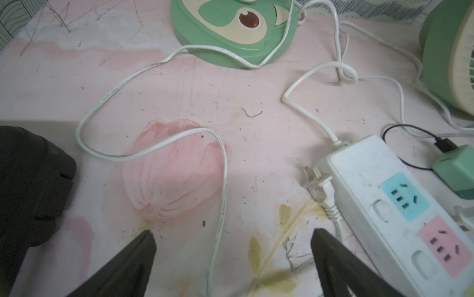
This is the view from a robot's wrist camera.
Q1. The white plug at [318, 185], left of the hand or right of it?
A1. right

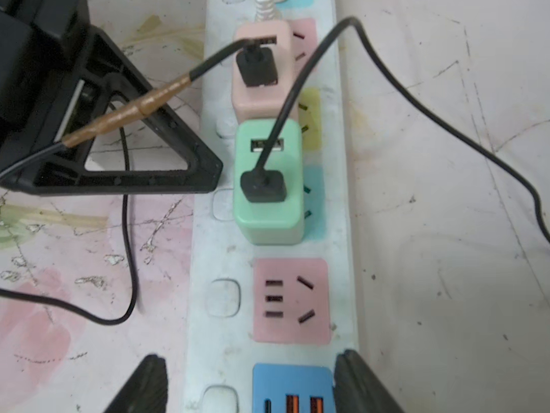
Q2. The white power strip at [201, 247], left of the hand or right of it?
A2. left

